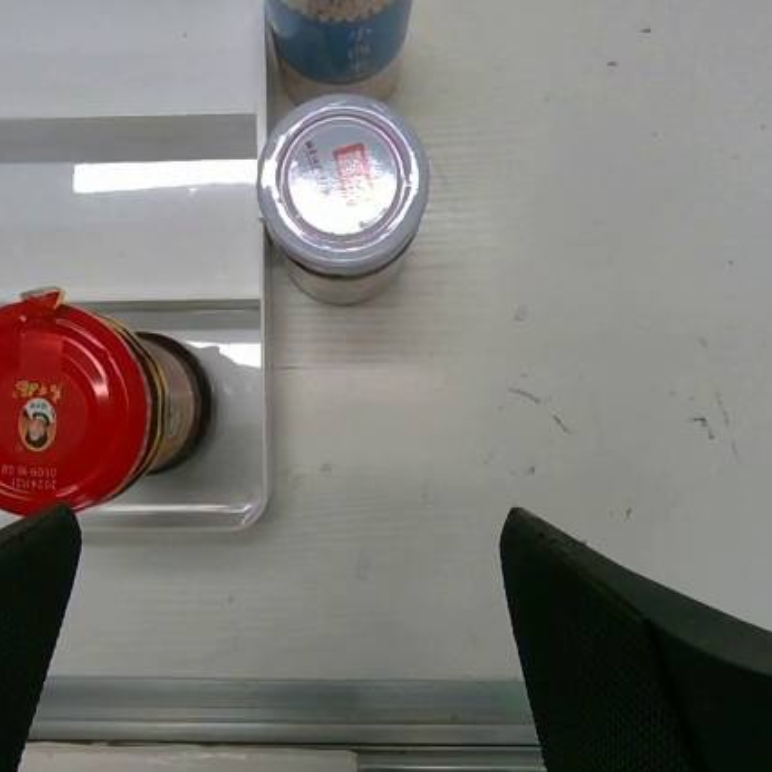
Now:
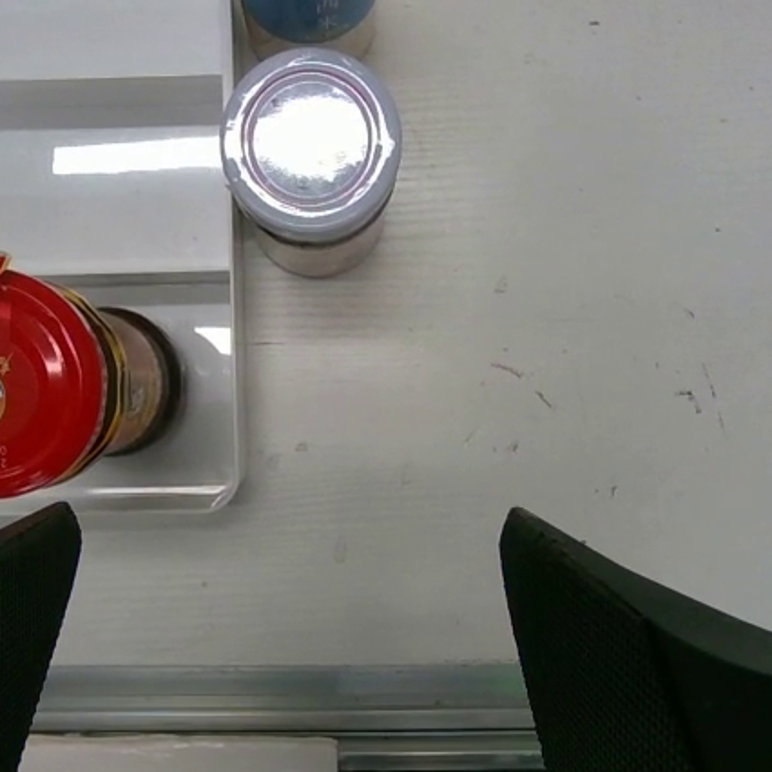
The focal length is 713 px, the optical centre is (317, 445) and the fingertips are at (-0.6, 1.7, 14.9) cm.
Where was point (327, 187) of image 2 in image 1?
[358, 224]
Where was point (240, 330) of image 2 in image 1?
[269, 355]
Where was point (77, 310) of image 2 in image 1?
[123, 341]
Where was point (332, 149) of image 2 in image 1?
[363, 189]
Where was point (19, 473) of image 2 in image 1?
[67, 494]
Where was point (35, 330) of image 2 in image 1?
[85, 360]
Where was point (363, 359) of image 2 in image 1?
[386, 384]
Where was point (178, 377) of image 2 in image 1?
[209, 399]
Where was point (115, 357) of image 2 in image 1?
[156, 384]
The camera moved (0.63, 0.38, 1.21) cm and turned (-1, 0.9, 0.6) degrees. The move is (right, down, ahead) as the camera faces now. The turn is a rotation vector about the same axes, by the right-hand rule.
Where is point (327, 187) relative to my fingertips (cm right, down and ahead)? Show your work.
Match in image 1: (358, 224)
Lens distortion: small
Without the rotation = (358, 224) rotated by (1, -0.9, -0.6) degrees = (345, 210)
Disparity in y = 210 - 187 = 23 px
Pixels from centre = 210 - 445 = -235 px
Depth = (focal length · move down - pixels from centre · move ahead) / disparity = (713 · 0.38 - (-235) · 1.21) / 23 = (270.94 - (-284.35)) / 23 = 555.29 / 23 = 24.1 cm
Right of the camera = (x - centre x) · depth / focal length = (327 - 317) · 24.1 / 713 = 0.3 cm
Down from the camera = (y - centre y) · depth / focal length = (187 - 445) · 24.1 / 713 = -8.7 cm
Offset = (right, down, depth) - fingertips = (0.3, -8.7, 24.1) - (-0.6, 1.7, 14.9) = (0.9, -10.4, 9.2) cm
If I closed now, would that point be between the fingertips? no
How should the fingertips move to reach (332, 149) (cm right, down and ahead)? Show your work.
Match in image 1: (363, 189)
Lens distortion: small
Without the rotation = (363, 189) rotated by (1, -0.9, -0.6) degrees = (349, 175)
Disparity in y = 175 - 149 = 26 px
Pixels from centre = 175 - 445 = -270 px
Depth = (focal length · move down - pixels from centre · move ahead) / disparity = (713 · 0.38 - (-270) · 1.21) / 26 = (270.94 - (-326.7)) / 26 = 597.64 / 26 = 23.0 cm
Right of the camera = (x - centre x) · depth / focal length = (332 - 317) · 23.0 / 713 = 0.5 cm
Down from the camera = (y - centre y) · depth / focal length = (149 - 445) · 23.0 / 713 = -9.5 cm
Offset = (right, down, depth) - fingertips = (0.5, -9.5, 23.0) - (-0.6, 1.7, 14.9) = (1.1, -11.2, 8.1) cm
If I closed now, would that point be between the fingertips? no
